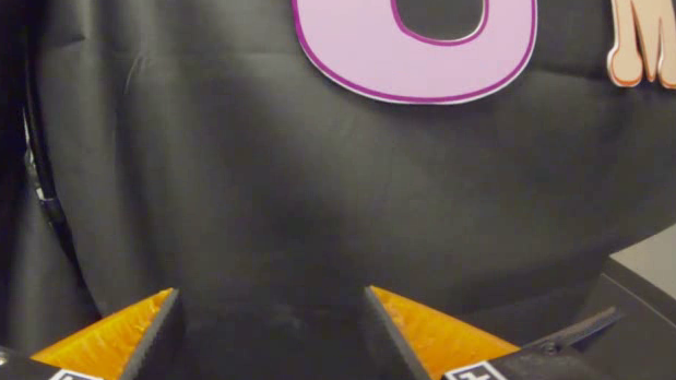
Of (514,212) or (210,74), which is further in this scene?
(514,212)

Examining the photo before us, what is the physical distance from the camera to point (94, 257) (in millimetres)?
320

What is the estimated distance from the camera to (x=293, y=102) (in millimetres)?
343

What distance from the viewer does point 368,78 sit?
0.339 m

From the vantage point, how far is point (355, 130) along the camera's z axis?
0.358m

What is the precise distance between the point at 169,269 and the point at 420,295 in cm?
31.2

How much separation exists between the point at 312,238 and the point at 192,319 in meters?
0.213

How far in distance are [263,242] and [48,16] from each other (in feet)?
1.185

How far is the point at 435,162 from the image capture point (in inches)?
14.79

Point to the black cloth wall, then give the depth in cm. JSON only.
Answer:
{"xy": [182, 106], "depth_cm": 33.1}

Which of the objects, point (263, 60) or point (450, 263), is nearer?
point (263, 60)

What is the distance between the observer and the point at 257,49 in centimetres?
32.1

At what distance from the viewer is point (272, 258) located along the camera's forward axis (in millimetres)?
401

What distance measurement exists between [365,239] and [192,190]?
7.88 inches

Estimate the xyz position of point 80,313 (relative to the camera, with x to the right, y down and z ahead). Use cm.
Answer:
(-28.0, 17.4, 30.6)

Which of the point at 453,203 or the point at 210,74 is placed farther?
the point at 453,203

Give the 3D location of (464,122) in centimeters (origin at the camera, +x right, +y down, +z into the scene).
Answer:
(13.8, -7.8, 36.2)

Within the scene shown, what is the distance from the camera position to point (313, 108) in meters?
0.347
